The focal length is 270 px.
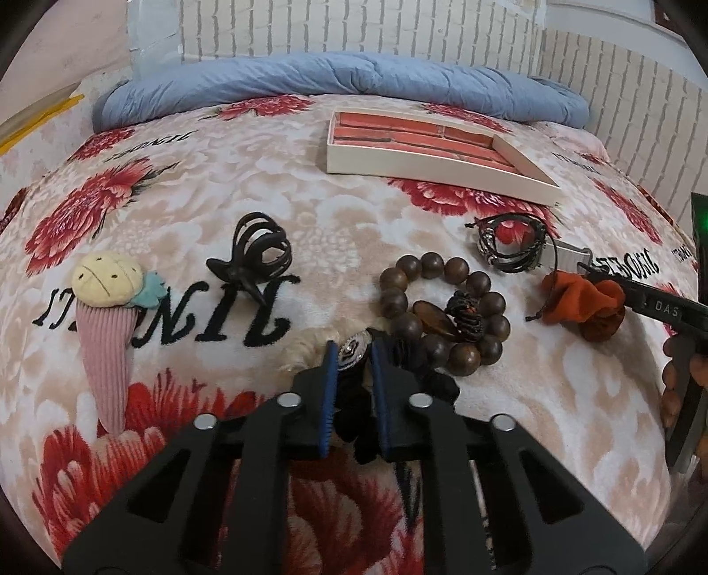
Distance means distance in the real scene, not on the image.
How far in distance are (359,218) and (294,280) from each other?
9.1 centimetres

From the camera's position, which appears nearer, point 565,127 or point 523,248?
point 523,248

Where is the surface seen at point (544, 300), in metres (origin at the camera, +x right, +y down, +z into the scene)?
(0.158, 0.015, 0.187)

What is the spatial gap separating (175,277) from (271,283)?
78 millimetres

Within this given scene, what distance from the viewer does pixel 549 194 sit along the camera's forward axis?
30.2 centimetres

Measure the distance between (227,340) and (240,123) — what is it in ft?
1.601

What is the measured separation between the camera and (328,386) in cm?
8.2

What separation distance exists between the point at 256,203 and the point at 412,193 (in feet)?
0.532

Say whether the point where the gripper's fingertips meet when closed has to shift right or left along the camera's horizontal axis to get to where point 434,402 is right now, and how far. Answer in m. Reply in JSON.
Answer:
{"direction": "right", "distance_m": 0.024}

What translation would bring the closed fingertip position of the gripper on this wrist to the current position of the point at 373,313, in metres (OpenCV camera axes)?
(0.012, -0.015, 0.040)

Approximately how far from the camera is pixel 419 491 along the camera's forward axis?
0.096 meters

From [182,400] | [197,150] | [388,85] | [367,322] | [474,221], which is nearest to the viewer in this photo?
[182,400]

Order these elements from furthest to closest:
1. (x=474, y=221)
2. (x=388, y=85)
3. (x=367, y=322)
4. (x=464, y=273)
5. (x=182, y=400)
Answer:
1. (x=388, y=85)
2. (x=474, y=221)
3. (x=464, y=273)
4. (x=367, y=322)
5. (x=182, y=400)

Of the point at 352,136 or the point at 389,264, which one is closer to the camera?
the point at 389,264

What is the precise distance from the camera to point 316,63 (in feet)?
2.061

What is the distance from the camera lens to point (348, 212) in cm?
24.4

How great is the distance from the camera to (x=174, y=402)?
112mm

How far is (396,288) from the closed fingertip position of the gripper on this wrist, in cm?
5.6

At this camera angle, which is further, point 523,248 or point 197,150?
point 197,150

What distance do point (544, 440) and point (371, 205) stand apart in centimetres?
23.9

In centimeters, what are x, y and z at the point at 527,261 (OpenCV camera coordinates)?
(13.7, -1.6, 18.5)

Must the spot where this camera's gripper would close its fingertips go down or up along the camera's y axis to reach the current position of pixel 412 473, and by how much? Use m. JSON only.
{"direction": "down", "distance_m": 0.055}

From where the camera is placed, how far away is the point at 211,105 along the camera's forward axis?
2.035ft

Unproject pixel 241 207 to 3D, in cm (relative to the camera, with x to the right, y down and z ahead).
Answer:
(-10.4, -6.9, 23.3)

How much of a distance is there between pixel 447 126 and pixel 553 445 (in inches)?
20.85

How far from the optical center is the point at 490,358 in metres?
0.142

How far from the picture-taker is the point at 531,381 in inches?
5.37
